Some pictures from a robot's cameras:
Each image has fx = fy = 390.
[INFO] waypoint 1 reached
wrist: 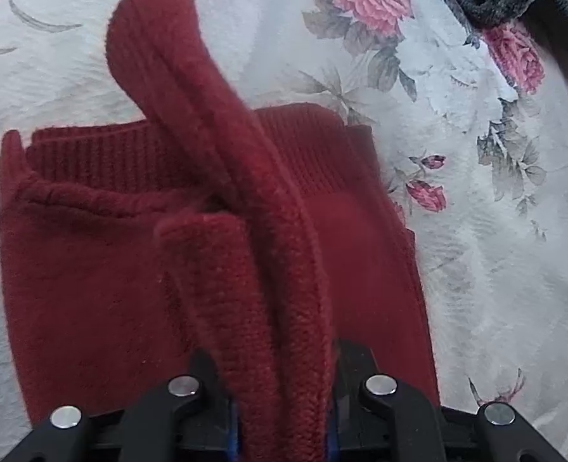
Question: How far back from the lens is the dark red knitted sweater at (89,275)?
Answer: about 0.152 m

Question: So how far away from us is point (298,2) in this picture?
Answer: about 0.281 m

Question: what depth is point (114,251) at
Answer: about 0.155 m

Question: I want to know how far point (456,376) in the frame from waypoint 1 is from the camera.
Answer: about 0.302 m

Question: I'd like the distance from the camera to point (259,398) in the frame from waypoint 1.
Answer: about 0.082 m

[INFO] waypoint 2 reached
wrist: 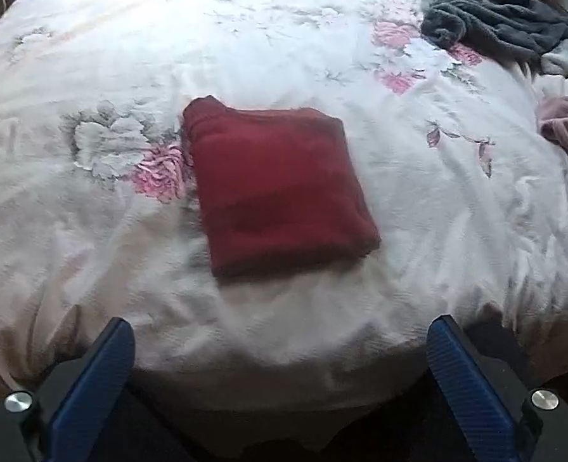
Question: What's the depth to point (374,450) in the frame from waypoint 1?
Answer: about 0.067 m

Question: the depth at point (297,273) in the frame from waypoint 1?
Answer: about 0.088 m

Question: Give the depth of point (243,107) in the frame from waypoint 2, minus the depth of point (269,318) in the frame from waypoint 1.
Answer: 0.596 m

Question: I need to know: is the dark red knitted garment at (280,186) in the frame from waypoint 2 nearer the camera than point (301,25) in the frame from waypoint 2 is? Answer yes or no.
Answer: yes

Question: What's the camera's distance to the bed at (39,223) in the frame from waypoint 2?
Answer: about 0.477 m

